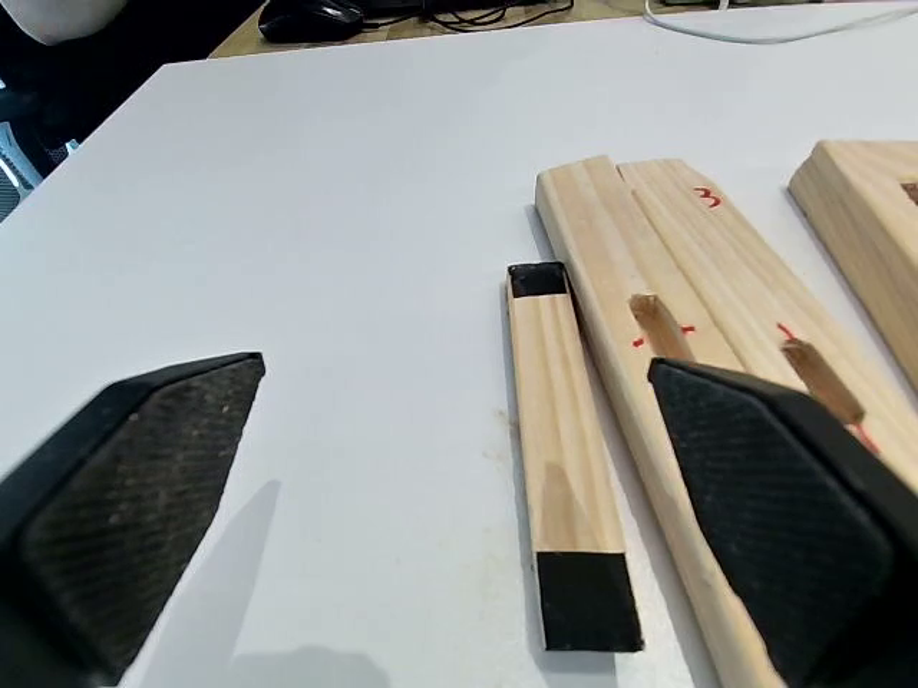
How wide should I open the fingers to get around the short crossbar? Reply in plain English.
It's about 2.7 centimetres across.
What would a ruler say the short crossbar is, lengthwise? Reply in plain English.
Around 14.0 centimetres long.
